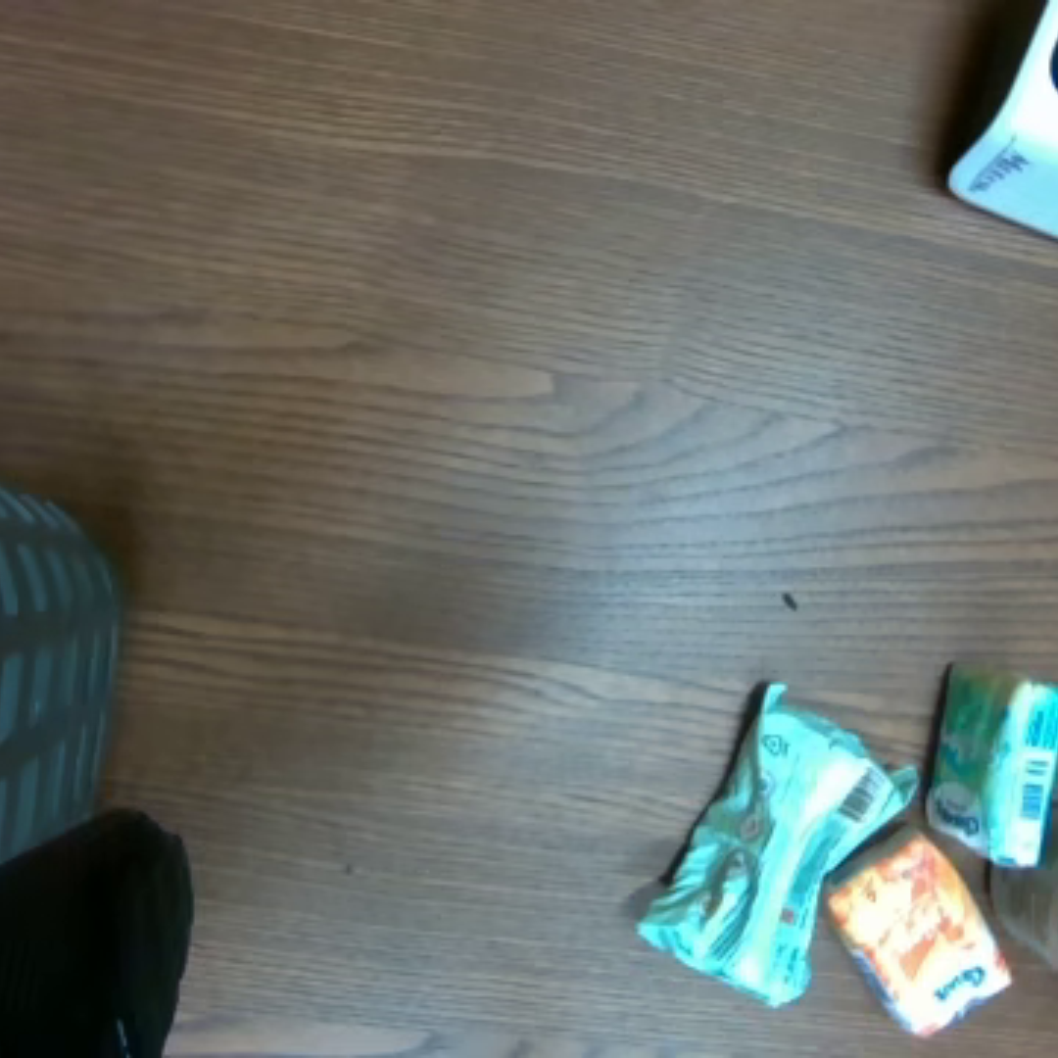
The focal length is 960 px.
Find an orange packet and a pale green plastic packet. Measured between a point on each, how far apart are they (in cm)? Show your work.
Orange packet: at (900, 900), depth ~ 40.6 cm
Pale green plastic packet: at (809, 797), depth ~ 39.6 cm
Difference across the image ~ 6.2 cm
Depth difference = 40.6 - 39.6 = 1.0 cm
Straight-line distance = sqrt(difference across the image**2 + depth difference**2) = sqrt(6.2**2 + 1.0**2) = 6.3 cm
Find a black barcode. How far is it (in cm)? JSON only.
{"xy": [868, 792], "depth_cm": 40.3}
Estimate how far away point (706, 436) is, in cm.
42.1
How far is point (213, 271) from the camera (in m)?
0.393
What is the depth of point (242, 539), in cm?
39.3
